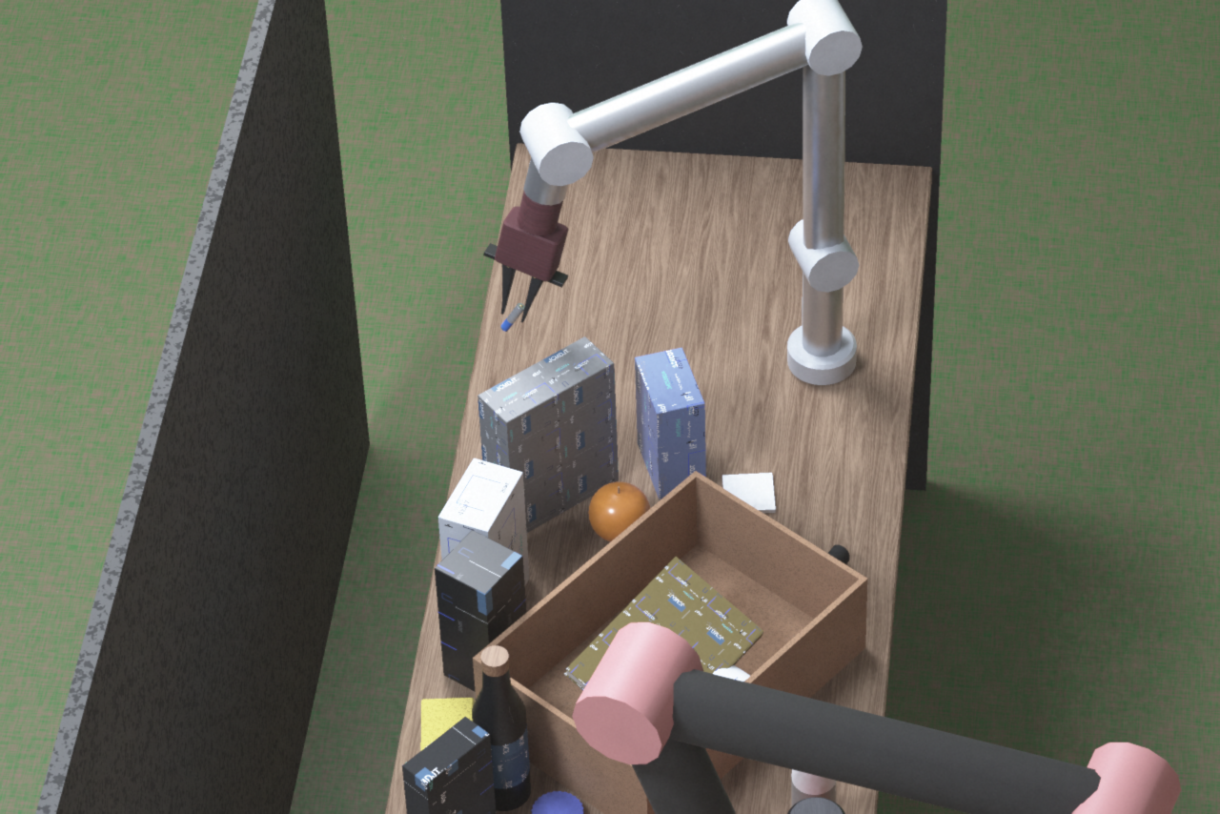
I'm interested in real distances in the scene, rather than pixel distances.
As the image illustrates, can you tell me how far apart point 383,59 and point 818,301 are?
1.658 metres

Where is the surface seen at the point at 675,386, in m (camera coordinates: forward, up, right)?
(4.697, 0.024, 0.077)

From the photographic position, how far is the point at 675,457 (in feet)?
15.512

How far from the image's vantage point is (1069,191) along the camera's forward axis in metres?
6.044

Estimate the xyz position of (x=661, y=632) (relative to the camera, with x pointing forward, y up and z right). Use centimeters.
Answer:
(400.3, -22.7, 5.2)

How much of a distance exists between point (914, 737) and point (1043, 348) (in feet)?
6.194

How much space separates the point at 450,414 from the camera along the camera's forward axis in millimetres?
5748

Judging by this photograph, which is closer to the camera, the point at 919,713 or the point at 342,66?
the point at 919,713

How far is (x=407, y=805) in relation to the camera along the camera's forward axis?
4.336 metres

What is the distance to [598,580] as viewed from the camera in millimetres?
4573

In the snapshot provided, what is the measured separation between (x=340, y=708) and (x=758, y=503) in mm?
863

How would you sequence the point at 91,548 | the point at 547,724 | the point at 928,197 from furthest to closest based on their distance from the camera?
the point at 91,548, the point at 928,197, the point at 547,724

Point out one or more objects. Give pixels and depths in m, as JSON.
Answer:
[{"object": "box", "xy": [669, 419], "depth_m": 4.680}]

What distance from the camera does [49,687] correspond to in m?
5.404

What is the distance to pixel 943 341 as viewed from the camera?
582.4 centimetres

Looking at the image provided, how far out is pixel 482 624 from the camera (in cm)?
447.0

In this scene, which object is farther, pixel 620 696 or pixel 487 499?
pixel 487 499

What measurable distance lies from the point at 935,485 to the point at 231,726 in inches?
49.80
